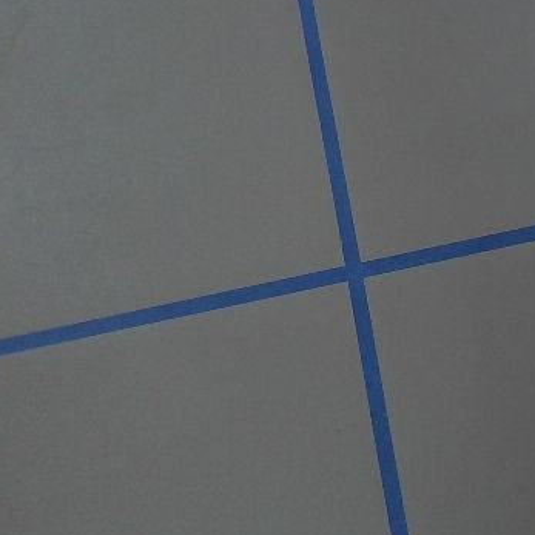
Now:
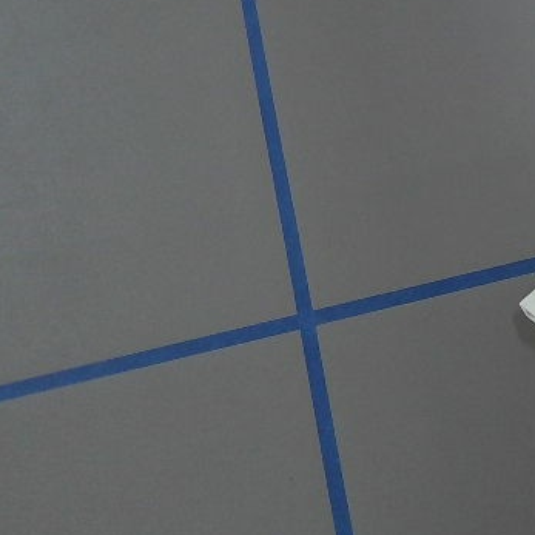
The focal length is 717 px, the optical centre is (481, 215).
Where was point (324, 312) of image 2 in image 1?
[372, 264]
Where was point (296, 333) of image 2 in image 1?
[344, 285]
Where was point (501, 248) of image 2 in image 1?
out of view
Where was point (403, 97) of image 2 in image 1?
[454, 45]
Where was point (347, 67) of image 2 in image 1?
[396, 12]
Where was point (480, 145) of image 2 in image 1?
[533, 97]
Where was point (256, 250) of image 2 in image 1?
[303, 200]
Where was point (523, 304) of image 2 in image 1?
out of view
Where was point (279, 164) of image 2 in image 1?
[327, 112]
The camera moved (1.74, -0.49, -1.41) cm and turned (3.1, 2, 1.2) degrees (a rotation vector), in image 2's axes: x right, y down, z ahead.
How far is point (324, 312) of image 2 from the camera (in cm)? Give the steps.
In image 1: (372, 264)
Lens distortion: small
Corrected for the turn = (372, 264) rotated by (-3.1, -2, -1.2) degrees = (347, 306)
Shift in x = 347 - 324 = 23 px
Pixels from centre = 347 - 481 = -134 px
Depth = (focal length · move right - pixels from centre · move ahead) / shift = (717 · 1.74 - (-134) · (-1.41)) / 23 = (1247.58 - 188.94) / 23 = 1058.64 / 23 = 46.0 cm
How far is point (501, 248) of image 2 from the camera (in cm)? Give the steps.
In image 1: out of view, so can't triangulate
Depth ≈ 48.0 cm
